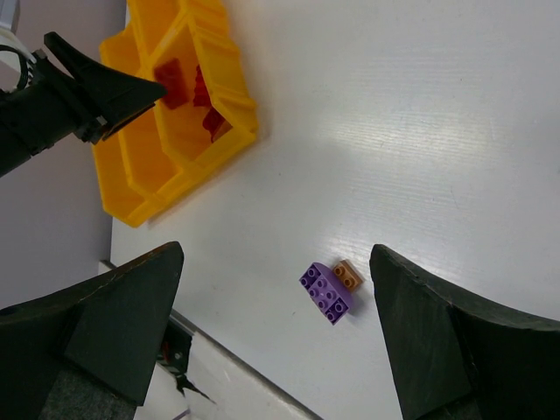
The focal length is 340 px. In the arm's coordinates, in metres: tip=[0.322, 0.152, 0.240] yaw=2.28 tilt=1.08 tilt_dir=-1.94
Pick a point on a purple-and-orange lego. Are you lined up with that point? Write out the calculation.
Purple-and-orange lego: at (324, 286)
Going straight down, the gripper lands at: (445, 231)
Gap right in the picture ≈ -0.116 m
Gap up in the picture ≈ -0.061 m
Picture right, in the arm's axes = (cos(yaw), sin(yaw)) = (cos(2.28), sin(2.28)) = (-0.651, 0.759)
Picture up, in the arm's axes = (-sin(yaw), cos(yaw)) = (-0.759, -0.651)
Move = gap right × picture right + gap up × picture up = -0.116 × (-0.651, 0.759) + (-0.061) × (-0.759, -0.651) = (0.122, -0.048) m
New position = tip + move = (0.322, 0.152) + (0.122, -0.048) = (0.444, 0.104) m
Length of the move = √(0.122² + (-0.048)²) = 0.131 m
Lined up (within 0.02 m)? 0.131 ≥ 0.02, so no
